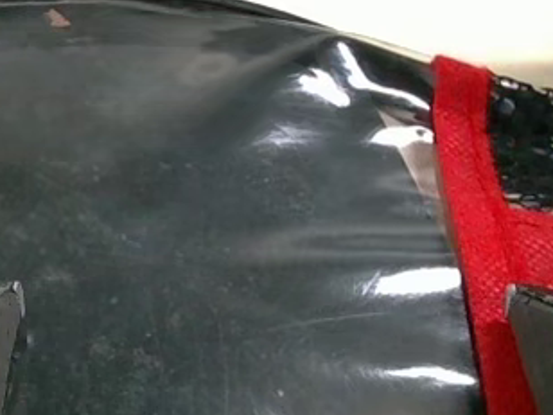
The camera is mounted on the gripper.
- Need depth of the point at <194, 209> from the camera.
A) 13 centimeters
B) 7 centimeters
C) 3 centimeters
- A) 13 centimeters
- How far is the point at <230, 146> away from the point at <523, 396>?
A) 2 centimeters
B) 1 centimeter
C) 3 centimeters
D) 7 centimeters
- D) 7 centimeters
- What's the spatial distance between the point at <309, 79> and the point at <194, 209>?
A) 2 centimeters
B) 4 centimeters
C) 1 centimeter
- B) 4 centimeters
- camera distance: the point at <15, 387> less than the point at <548, 270>?
A) No
B) Yes
- B) Yes
- Estimate the distance from the camera to the point at <309, 79>.
A) 15 centimeters
B) 6 centimeters
C) 10 centimeters
- A) 15 centimeters
- How far do you reckon the point at <548, 270> is from the point at <185, 24>?
A) 9 centimeters
B) 4 centimeters
C) 2 centimeters
- A) 9 centimeters
- What's the camera depth reading for the point at <523, 396>?
A) 2 centimeters
B) 6 centimeters
C) 10 centimeters
D) 3 centimeters
- C) 10 centimeters
